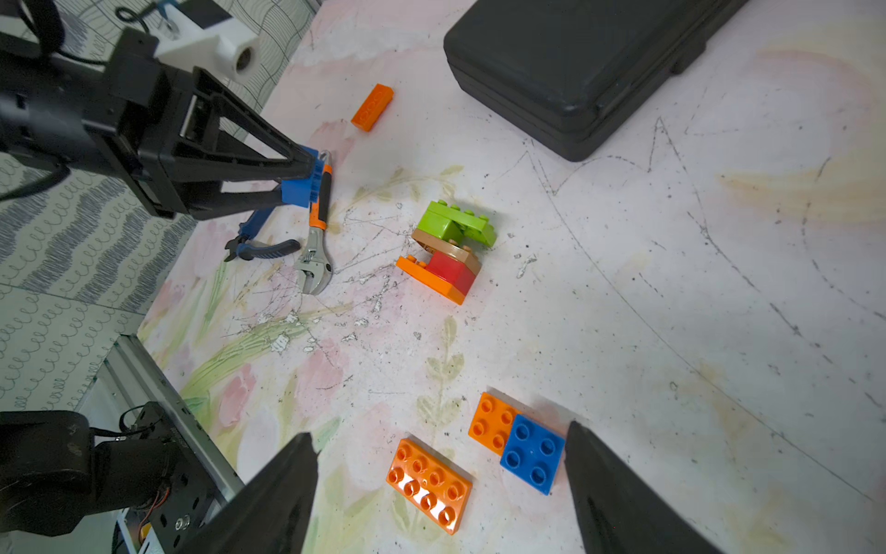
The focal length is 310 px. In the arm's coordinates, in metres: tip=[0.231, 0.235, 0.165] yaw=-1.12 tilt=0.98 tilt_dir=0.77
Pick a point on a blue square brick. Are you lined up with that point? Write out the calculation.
Blue square brick: at (531, 460)
Spot straight below the gripper: (522, 439)
Error right in the picture ≈ 0.005 m
Error up in the picture ≈ -0.011 m
Picture right, in the arm's axes = (cos(yaw), sin(yaw)) = (cos(-1.12), sin(-1.12)) = (0.436, -0.900)
Picture up, in the arm's axes = (-sin(yaw), cos(yaw)) = (0.900, 0.436)
Move = error right × picture right + error up × picture up = 0.005 × (0.436, -0.900) + (-0.011) × (0.900, 0.436) = (-0.008, -0.009) m
Goal = tip + move = (0.231, 0.235) + (-0.008, -0.009) = (0.223, 0.226) m
Distance to move = √((-0.008)² + (-0.009)²) = 0.012 m
Lined up (within 0.02 m)? 0.012 < 0.02, so yes
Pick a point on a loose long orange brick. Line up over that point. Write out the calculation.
Loose long orange brick: at (429, 485)
Spot straight below the gripper: (522, 439)
Error right in the picture ≈ -0.076 m
Error up in the picture ≈ -0.031 m
Picture right, in the arm's axes = (cos(yaw), sin(yaw)) = (cos(-1.12), sin(-1.12)) = (0.436, -0.900)
Picture up, in the arm's axes = (-sin(yaw), cos(yaw)) = (0.900, 0.436)
Move = error right × picture right + error up × picture up = -0.076 × (0.436, -0.900) + (-0.031) × (0.900, 0.436) = (-0.061, 0.055) m
Goal = tip + move = (0.231, 0.235) + (-0.061, 0.055) = (0.170, 0.290) m
Distance to move = √((-0.061)² + 0.055²) = 0.082 m
Lined up to begin with (within 0.02 m)? 0.082 ≥ 0.02, so no
